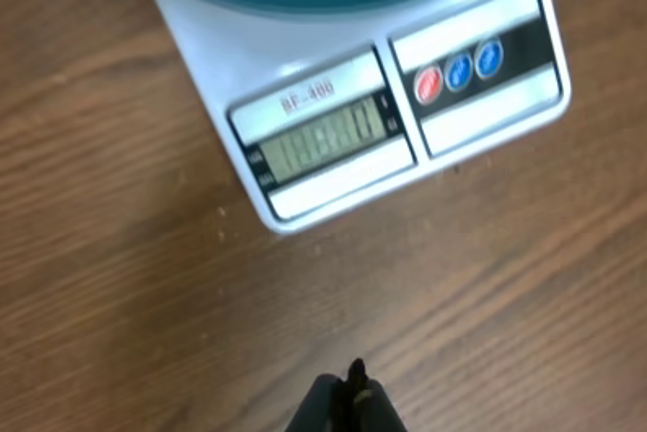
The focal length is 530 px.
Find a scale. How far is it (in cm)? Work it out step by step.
Location: (360, 98)
Edge pixels: (205, 107), (556, 26)
Size in the image = √((556 − 205)² + (107 − 26)²) = 360 px
Actual size ≈ 15.3 cm
Distance = focal length × actual size ÷ size in the image = 530 × 15.3 ÷ 360 = 22.5 cm
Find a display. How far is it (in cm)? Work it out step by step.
Location: (343, 131)
Edge pixels: (269, 164), (381, 115)
Size in the image = √((381 − 269)² + (164 − 115)²) = 122 px
Actual size ≈ 5.2 cm
Distance = focal length × actual size ÷ size in the image = 530 × 5.2 ÷ 122 = 22.6 cm
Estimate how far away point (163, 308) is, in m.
0.251
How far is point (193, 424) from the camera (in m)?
0.265
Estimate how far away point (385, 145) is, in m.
0.232
